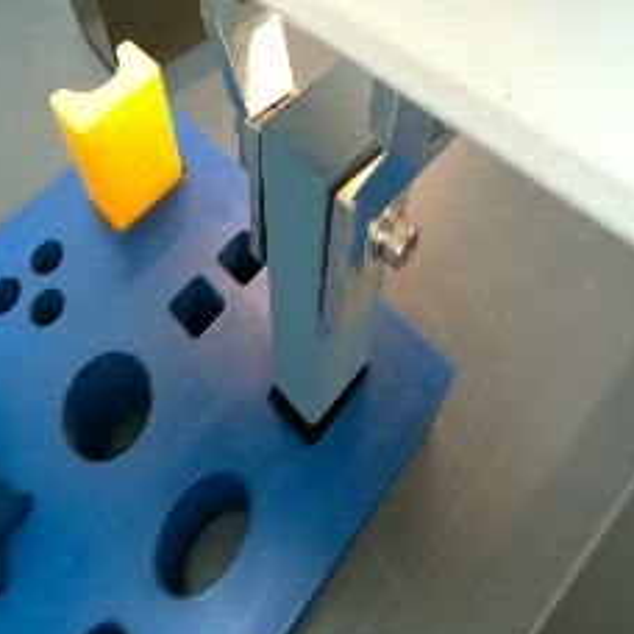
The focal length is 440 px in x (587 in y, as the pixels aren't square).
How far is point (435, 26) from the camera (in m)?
0.075
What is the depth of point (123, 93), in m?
0.210
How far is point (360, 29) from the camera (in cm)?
8.0
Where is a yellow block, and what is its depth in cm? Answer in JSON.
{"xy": [120, 134], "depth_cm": 21.6}
